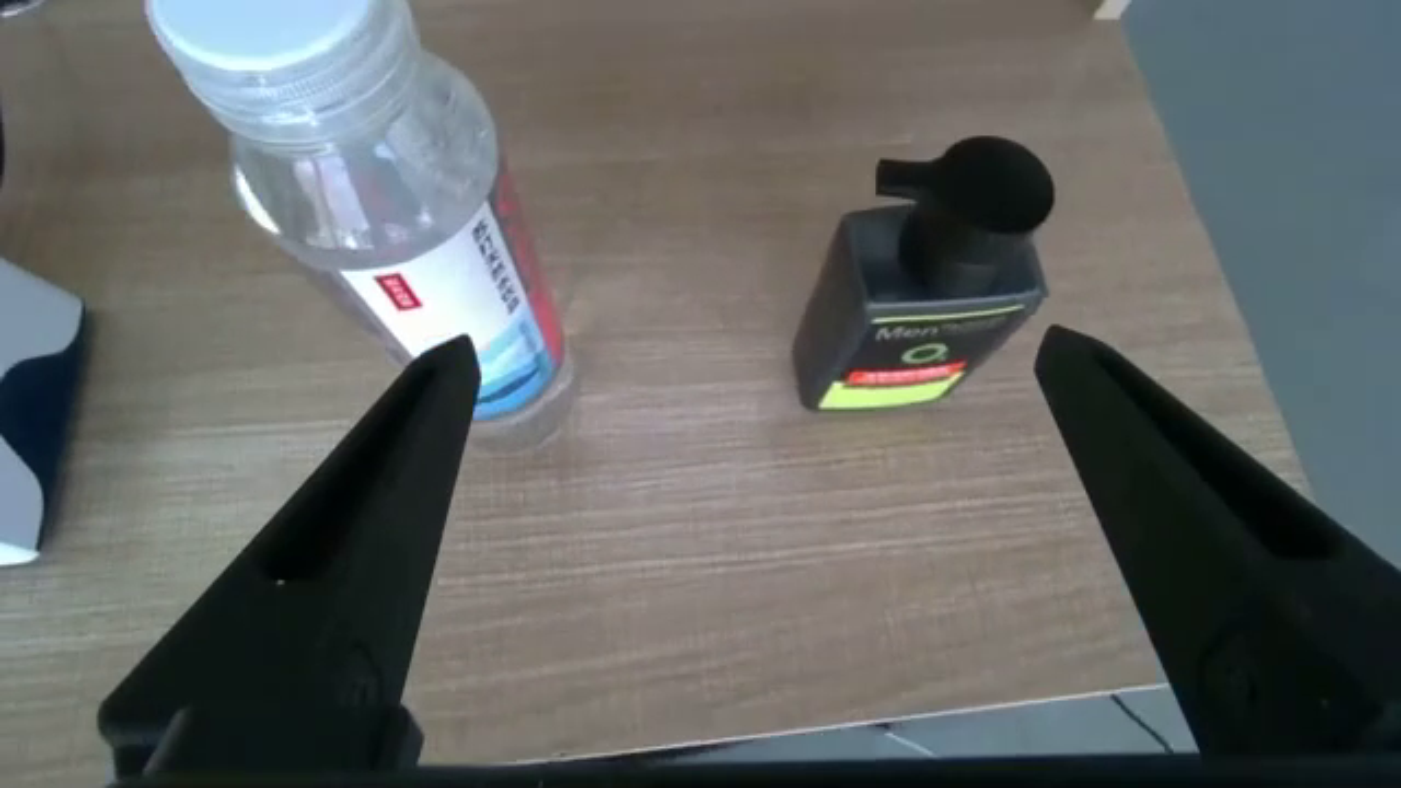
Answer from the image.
I'm wondering whether the black pump bottle at (922, 309) is less wide than 100 millimetres.

Yes

